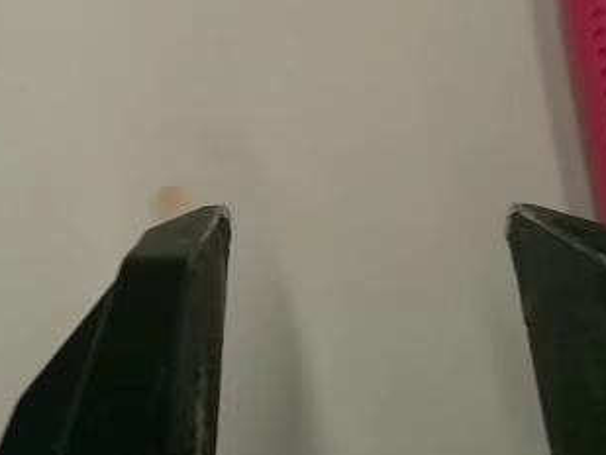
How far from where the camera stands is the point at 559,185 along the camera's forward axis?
16.9cm

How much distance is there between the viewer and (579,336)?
7.7 centimetres

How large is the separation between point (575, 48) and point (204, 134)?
86 millimetres

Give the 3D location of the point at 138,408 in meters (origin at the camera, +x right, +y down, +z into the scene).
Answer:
(-0.013, 0.014, 0.062)

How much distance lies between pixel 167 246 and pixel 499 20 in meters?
0.123

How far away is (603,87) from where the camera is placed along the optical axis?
0.166 meters

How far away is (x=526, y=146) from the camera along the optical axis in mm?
169

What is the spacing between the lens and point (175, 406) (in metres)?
0.065

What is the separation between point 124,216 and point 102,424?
0.341 feet

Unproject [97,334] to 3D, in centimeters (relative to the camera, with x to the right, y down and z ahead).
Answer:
(-1.8, 0.9, 7.0)

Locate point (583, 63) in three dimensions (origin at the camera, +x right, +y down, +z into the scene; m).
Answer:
(0.063, -0.037, 0.169)

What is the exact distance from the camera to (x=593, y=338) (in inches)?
2.89

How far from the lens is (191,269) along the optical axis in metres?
0.075

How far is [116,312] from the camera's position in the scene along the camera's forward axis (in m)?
0.071

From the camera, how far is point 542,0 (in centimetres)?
17.8
